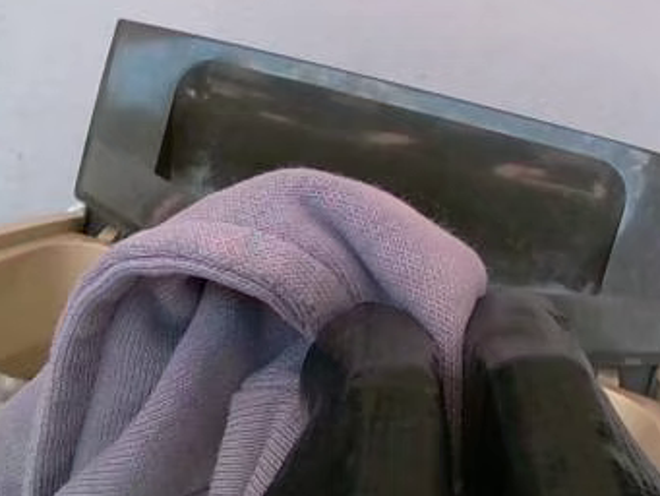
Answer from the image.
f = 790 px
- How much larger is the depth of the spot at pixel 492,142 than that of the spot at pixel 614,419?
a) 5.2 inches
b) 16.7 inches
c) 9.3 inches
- b) 16.7 inches
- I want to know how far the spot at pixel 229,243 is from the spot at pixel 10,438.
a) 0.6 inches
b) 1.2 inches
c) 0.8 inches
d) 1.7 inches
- d) 1.7 inches
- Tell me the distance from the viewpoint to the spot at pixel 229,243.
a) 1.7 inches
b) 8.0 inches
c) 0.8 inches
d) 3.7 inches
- d) 3.7 inches
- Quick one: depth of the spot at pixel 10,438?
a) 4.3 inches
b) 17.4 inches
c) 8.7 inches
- a) 4.3 inches
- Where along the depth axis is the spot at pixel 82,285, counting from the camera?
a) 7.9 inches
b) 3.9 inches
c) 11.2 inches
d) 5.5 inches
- b) 3.9 inches
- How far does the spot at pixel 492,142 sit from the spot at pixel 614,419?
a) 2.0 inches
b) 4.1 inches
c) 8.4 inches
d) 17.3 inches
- d) 17.3 inches
